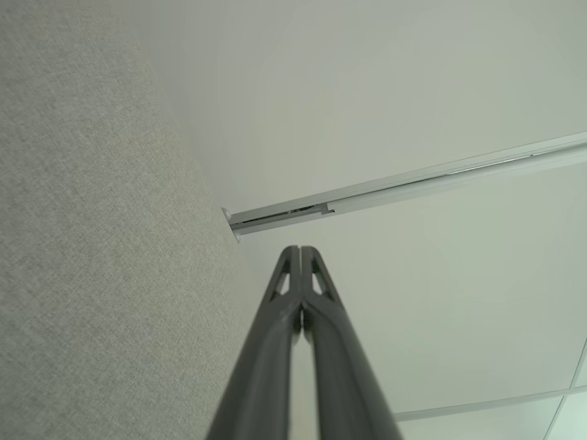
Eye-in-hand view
Estimate the true distance between the spot at <74, 120> and the spot at <516, 365>.
(a) 1.396 m (b) 0.408 m (c) 0.926 m (d) 0.615 m
a

Let me know the depth of the spot at <229, 262>.
(a) 1.210 m (b) 0.682 m (c) 0.384 m
c

Estimate how far from the lens the spot at <472, 391> is.
(a) 1.098 m (b) 0.694 m
a

Which is farther out, the spot at <126, 63> or the spot at <74, 120>?
(a) the spot at <74, 120> (b) the spot at <126, 63>
b

i need the depth for the spot at <471, 319>
(a) 0.221 m (b) 0.924 m (c) 0.452 m
b

Looking at this photo, what's the depth of the spot at <178, 418>?
(a) 0.104 m (b) 0.051 m (c) 0.025 m (d) 0.213 m
d

What distance separates the spot at <516, 365> from the camera?
(a) 1.018 m (b) 4.577 m (c) 2.158 m (d) 9.708 m
a

What's the distance between the spot at <472, 391> and the spot at <178, 418>?
(a) 0.542 m (b) 1.296 m (c) 0.350 m (d) 0.838 m
b

